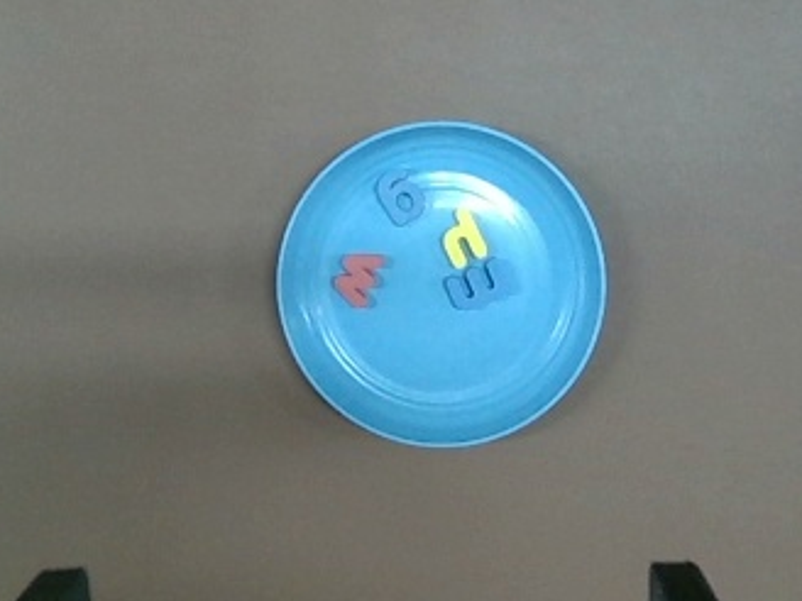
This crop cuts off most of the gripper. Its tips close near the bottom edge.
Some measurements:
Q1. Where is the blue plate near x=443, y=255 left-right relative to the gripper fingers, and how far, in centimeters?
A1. right: 2.0

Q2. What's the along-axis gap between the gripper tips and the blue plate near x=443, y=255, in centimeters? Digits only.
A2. 42.3

